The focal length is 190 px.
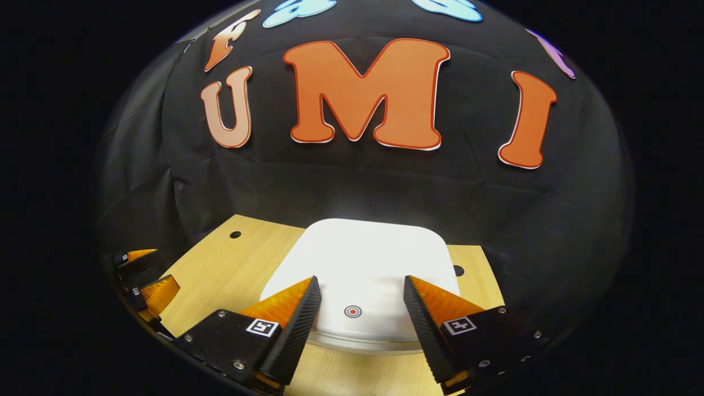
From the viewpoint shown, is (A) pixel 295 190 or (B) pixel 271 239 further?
(B) pixel 271 239

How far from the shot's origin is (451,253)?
1.647 feet

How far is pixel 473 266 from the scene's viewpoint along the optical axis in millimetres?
434

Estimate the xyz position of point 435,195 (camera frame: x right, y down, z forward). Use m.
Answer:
(0.203, -0.008, 0.418)

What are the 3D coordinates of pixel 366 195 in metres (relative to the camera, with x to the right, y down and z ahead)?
(0.038, -0.006, 0.473)

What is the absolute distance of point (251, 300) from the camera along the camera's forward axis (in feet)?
1.176

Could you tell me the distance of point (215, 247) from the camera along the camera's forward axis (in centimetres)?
54.0

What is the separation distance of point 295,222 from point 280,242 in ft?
0.333

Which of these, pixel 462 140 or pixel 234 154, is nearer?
pixel 462 140

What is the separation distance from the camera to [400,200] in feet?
1.493

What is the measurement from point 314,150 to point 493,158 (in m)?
0.418

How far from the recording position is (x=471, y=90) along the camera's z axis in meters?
0.237

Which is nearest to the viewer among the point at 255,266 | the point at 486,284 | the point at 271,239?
the point at 486,284

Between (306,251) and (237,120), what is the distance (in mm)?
474

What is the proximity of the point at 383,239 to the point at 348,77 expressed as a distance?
13.03 inches

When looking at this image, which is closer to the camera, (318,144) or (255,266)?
(318,144)

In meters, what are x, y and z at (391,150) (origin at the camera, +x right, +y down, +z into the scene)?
(0.082, -0.115, 0.371)

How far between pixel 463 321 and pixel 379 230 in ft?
0.630

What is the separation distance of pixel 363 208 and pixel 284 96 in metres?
0.384

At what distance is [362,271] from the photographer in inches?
7.13

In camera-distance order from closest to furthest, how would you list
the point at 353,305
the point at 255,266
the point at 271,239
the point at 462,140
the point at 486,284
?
the point at 353,305
the point at 462,140
the point at 486,284
the point at 255,266
the point at 271,239

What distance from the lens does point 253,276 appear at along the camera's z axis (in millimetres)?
440

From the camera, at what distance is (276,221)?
690 millimetres
